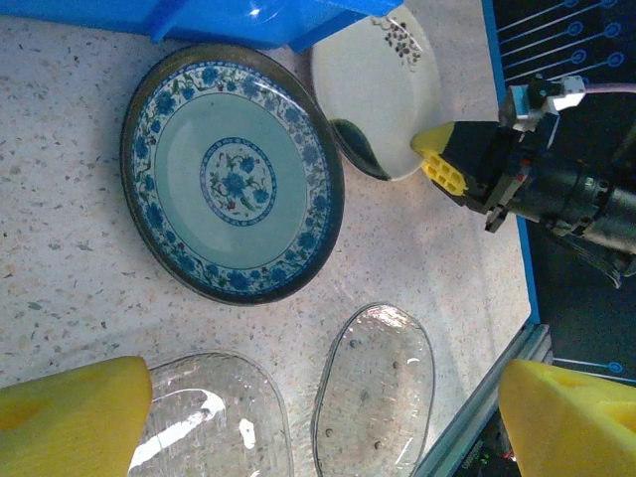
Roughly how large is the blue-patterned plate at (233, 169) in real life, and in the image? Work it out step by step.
True span ≈ 14.7 cm
Edges: (193, 46), (269, 302)
Span in the image = √((269 − 193)² + (302 − 46)²) = 267 px
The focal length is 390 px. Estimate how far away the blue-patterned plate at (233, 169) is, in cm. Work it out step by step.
Distance = focal length × true span ÷ span in the image = 390 × 14.7 ÷ 267 = 21.5 cm
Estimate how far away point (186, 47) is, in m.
0.201
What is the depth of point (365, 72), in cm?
33.5
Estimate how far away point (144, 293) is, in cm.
19.7
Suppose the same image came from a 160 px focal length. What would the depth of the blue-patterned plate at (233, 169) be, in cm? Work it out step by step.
Distance = focal length × true span ÷ span in the image = 160 × 14.7 ÷ 267 = 8.8 cm
